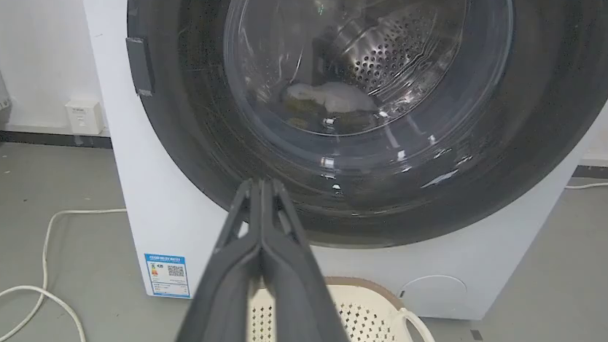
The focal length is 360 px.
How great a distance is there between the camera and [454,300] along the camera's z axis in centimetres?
64.8

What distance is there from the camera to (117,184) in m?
0.96

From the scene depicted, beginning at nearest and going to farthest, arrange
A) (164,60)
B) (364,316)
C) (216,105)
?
(164,60) < (216,105) < (364,316)

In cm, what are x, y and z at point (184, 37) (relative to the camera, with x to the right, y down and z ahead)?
(-13.0, -14.6, 38.4)

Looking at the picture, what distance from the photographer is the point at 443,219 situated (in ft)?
1.55

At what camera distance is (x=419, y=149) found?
1.607 ft

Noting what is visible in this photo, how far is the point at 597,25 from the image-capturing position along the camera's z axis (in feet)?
1.20

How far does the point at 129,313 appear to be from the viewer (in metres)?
0.62

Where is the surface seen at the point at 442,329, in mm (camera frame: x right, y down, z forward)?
(271, 310, 694)

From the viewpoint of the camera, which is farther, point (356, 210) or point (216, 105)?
point (356, 210)

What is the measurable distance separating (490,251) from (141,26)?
1.934ft

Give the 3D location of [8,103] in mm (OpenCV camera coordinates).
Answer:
(-941, -221, 1040)

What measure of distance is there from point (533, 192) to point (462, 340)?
1.072ft

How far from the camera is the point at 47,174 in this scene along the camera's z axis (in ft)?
3.16

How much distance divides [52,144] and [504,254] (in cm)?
129.4

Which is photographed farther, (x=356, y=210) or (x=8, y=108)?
(x=8, y=108)

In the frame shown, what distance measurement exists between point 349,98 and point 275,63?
0.11 meters

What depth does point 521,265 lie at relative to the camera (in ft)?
2.79

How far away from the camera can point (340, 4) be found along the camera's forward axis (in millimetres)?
422

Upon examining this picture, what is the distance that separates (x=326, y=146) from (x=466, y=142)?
0.571 feet

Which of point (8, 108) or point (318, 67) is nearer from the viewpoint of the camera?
point (318, 67)

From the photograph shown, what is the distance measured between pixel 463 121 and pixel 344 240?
0.697ft

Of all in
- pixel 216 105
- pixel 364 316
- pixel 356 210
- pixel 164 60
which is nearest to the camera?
pixel 164 60
